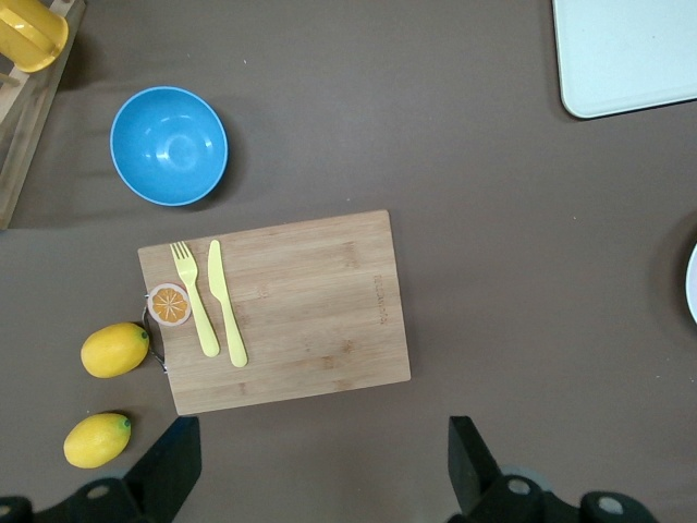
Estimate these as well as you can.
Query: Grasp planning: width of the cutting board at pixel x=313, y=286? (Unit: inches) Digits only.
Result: 12.6
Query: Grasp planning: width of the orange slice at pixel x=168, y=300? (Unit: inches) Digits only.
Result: 2.2
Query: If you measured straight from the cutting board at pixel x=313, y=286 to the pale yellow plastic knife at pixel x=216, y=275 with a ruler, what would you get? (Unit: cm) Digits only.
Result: 12.7
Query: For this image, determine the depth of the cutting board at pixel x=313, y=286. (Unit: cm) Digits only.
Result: 55.8
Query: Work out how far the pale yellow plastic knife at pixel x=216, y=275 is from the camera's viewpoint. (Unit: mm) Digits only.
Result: 549
